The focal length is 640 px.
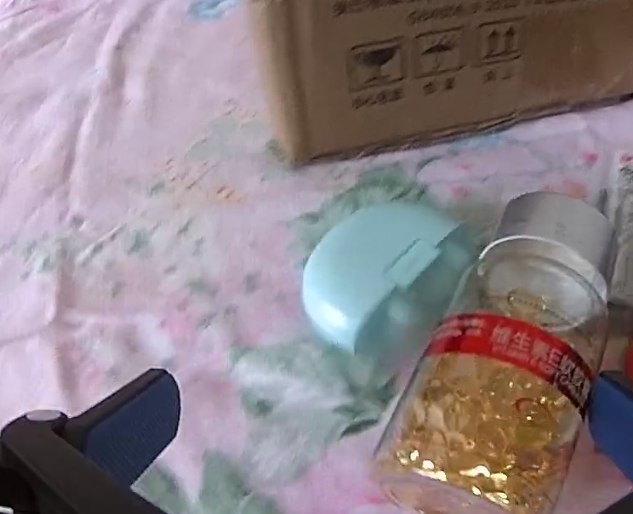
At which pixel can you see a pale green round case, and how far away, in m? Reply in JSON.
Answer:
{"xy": [374, 276], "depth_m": 0.188}

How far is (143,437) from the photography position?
12.1 cm

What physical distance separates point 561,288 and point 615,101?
15.8 cm

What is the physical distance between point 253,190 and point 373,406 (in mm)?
101

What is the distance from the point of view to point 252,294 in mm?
214

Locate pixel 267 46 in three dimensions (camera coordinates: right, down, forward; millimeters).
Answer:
(-18, -71, 206)

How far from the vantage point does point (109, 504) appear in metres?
0.074

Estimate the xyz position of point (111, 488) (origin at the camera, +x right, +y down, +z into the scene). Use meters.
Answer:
(-0.027, 0.030, 0.077)

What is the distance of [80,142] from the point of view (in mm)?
276

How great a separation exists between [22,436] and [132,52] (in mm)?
276

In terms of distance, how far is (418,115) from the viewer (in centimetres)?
24.2

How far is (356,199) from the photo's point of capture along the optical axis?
0.234 metres

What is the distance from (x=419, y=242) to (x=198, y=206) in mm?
91

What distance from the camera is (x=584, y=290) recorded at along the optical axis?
15.0 centimetres

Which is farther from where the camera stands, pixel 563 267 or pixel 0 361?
pixel 0 361

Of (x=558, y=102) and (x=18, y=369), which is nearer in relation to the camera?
(x=18, y=369)

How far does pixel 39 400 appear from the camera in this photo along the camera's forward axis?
193 mm

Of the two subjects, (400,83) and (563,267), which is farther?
(400,83)

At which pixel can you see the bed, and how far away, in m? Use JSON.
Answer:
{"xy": [94, 165], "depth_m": 0.264}
